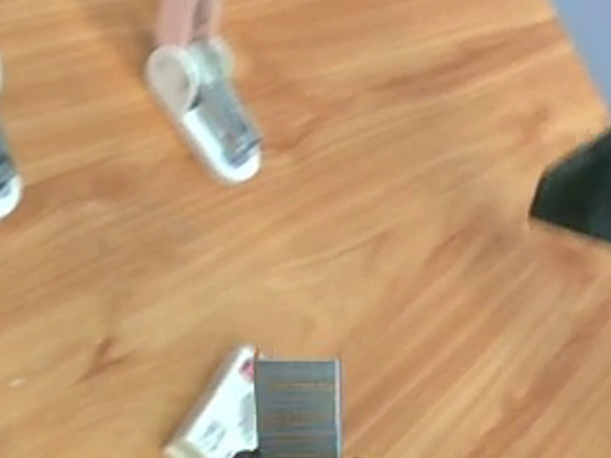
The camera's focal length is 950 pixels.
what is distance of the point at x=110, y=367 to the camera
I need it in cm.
around 35 centimeters
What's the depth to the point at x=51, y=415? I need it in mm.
around 326 millimeters
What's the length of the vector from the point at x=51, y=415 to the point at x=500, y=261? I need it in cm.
around 31 centimeters
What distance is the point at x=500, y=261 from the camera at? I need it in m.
around 0.55 meters
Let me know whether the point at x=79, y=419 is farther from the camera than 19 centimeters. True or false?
true
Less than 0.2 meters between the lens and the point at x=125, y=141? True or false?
false
